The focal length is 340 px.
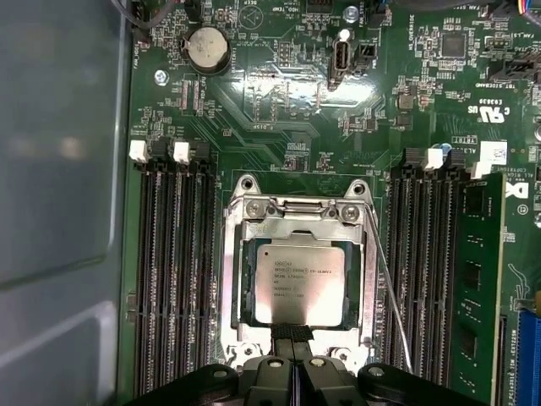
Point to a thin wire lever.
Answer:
(386, 272)

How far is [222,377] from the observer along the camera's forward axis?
0.098m

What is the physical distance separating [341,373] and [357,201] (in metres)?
0.081

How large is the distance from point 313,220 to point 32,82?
0.399 feet

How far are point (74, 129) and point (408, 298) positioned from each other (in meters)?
0.168

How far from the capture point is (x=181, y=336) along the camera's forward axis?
0.168 m

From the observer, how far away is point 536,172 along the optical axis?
0.164 metres

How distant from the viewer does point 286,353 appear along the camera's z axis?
0.121 meters

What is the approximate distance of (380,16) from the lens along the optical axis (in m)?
0.156

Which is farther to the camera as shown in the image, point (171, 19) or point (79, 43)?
point (171, 19)

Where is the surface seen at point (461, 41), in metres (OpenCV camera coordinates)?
(0.096, -0.083, 0.165)

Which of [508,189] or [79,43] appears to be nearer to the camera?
[79,43]

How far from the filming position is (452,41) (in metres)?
0.165

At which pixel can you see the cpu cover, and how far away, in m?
(295, 227), 0.161 m

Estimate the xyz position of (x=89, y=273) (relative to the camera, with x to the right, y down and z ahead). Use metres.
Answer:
(-0.079, 0.029, 0.145)

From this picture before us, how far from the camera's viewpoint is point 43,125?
0.114m

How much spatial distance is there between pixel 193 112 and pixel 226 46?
0.119 ft

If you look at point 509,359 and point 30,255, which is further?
point 509,359

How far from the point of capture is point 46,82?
0.376 feet

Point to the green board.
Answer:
[280,101]
